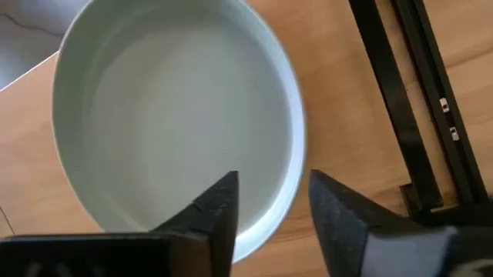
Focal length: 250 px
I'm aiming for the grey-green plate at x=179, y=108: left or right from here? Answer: left
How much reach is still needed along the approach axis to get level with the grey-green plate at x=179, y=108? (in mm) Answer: 94 millimetres
